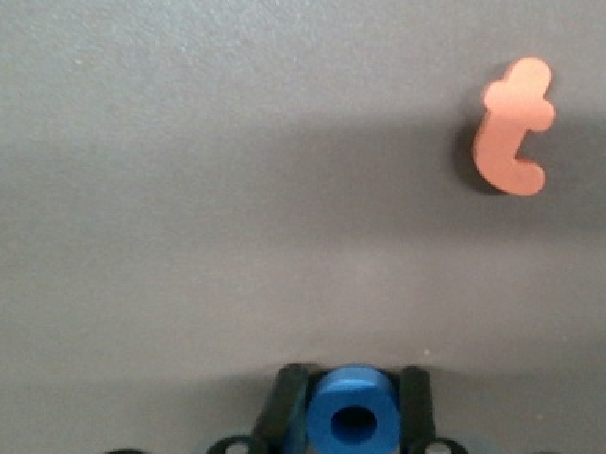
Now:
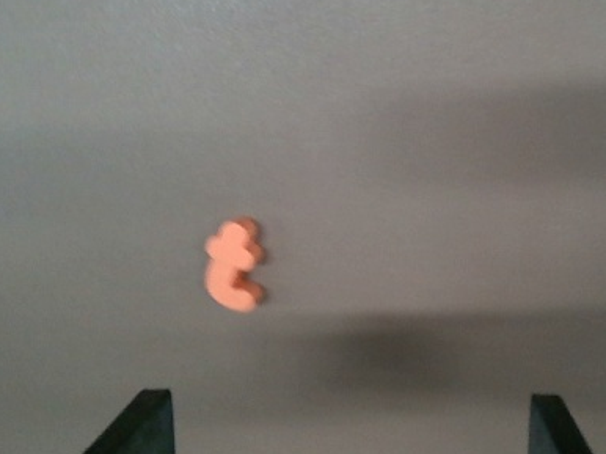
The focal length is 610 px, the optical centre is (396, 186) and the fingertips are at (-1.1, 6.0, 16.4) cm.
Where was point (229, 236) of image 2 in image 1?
[521, 78]
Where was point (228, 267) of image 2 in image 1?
[516, 128]
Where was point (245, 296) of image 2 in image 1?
[537, 175]
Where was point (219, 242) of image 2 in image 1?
[504, 88]
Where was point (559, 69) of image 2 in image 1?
out of view
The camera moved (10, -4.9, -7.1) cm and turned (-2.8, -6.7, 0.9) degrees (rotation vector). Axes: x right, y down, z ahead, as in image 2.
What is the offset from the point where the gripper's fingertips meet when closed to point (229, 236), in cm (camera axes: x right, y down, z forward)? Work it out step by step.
In image 1: (521, 78)
Lens distortion: small
Without the rotation = (521, 78) rotated by (2.8, 6.7, -0.9) degrees = (597, 40)
Disparity in x = 597 - 229 = 368 px
Pixels from centre = 597 - 396 = 201 px
Depth = (focal length × move right - pixels from centre × move ahead) / disparity = (610 × 10 - 201 × (-7.1)) / 368 = (6100 - (-1427.1)) / 368 = 7527.1 / 368 = 20.5 cm
Right of the camera = (x - centre x) × depth / focal length = (229 - 396) × 20.5 / 610 = -5.6 cm
Down from the camera = (y - centre y) × depth / focal length = (236 - 186) × 20.5 / 610 = 1.7 cm
From the fingertips = (right, down, depth) - fingertips = (-5.6, 1.7, 20.5) - (-1.1, 6.0, 16.4) = (-4.5, -4.3, 4.1) cm
If I closed now, would that point be between the fingertips? no
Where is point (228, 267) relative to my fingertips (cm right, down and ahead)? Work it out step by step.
In image 1: (516, 128)
Lens distortion: small
Without the rotation = (516, 128) rotated by (2.8, 6.7, -0.9) degrees = (592, 93)
Disparity in x = 592 - 228 = 364 px
Pixels from centre = 592 - 396 = 196 px
Depth = (focal length × move right - pixels from centre × move ahead) / disparity = (610 × 10 - 196 × (-7.1)) / 364 = (6100 - (-1391.6)) / 364 = 7491.6 / 364 = 20.6 cm
Right of the camera = (x - centre x) × depth / focal length = (228 - 396) × 20.6 / 610 = -5.7 cm
Down from the camera = (y - centre y) × depth / focal length = (267 - 186) × 20.6 / 610 = 2.7 cm
From the fingertips = (right, down, depth) - fingertips = (-5.7, 2.7, 20.6) - (-1.1, 6.0, 16.4) = (-4.6, -3.3, 4.2) cm
If I closed now, would that point be between the fingertips? no
